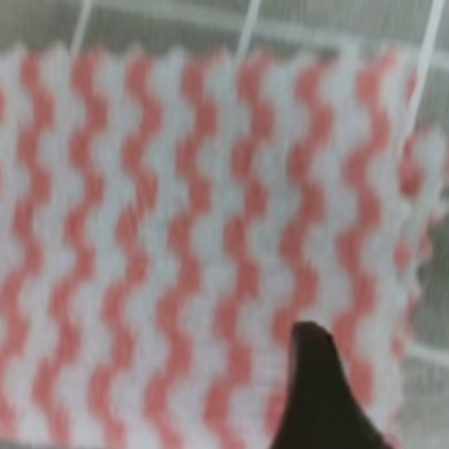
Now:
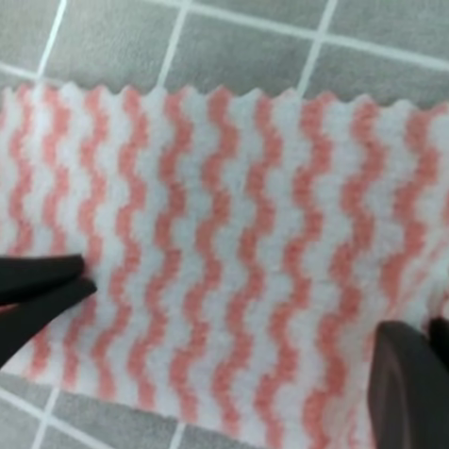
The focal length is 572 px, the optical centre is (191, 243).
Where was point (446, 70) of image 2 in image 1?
[218, 16]
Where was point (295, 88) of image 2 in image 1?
[67, 42]
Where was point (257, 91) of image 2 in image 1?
[25, 45]
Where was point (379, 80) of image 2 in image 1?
[153, 30]
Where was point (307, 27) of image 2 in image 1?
out of view
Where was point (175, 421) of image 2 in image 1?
out of view
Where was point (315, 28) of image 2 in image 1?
out of view
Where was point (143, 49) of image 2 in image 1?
out of view
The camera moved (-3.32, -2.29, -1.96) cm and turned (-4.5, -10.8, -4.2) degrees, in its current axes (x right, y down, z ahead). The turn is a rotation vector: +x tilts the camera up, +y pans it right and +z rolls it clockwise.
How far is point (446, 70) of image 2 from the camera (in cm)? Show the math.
Match in image 1: (218, 16)
Lens distortion: small
With the camera's turn undone = (218, 16) rotated by (4.5, 10.8, 4.2) degrees = (351, -39)
Shift in y = -39 - 70 = -109 px
Pixels from centre = -39 - 243 = -282 px
Depth = (focal length · move down - pixels from centre · move ahead) / shift = (572 · (-2.29) - (-282) · (-1.96)) / (-109) = (-1309.88 - 552.72) / (-109) = -1862.6 / (-109) = 17.1 cm
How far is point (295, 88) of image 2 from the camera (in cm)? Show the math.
Match in image 1: (67, 42)
Lens distortion: small
With the camera's turn undone = (67, 42) rotated by (4.5, 10.8, 4.2) degrees = (191, -10)
Shift in x = 191 - 295 = -104 px
Pixels from centre = 191 - 191 = 0 px
Depth = (focal length · move right - pixels from centre · move ahead) / shift = (572 · (-3.32) - 0 · (-1.96)) / (-104) = (-1899.04 - 0) / (-104) = -1899.04 / (-104) = 18.3 cm
